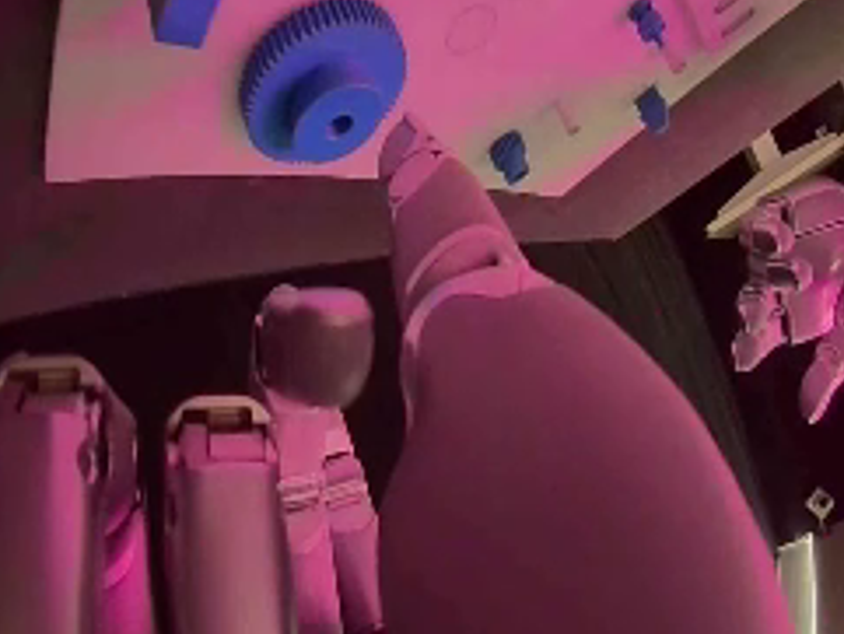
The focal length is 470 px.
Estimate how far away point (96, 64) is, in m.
0.105
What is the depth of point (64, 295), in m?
0.189
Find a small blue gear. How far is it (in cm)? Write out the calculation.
Position in the image: (323, 75)
Edges: (258, 146), (387, 17)
Size in pixels = sqrt((387 - 258)^2 + (146 - 17)^2) = 182 px
True size ≈ 5.5 cm
Distance from the camera = focal length * true size / size in pixels = 470 * 5.5 / 182 = 14.2 cm
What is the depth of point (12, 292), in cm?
16.2
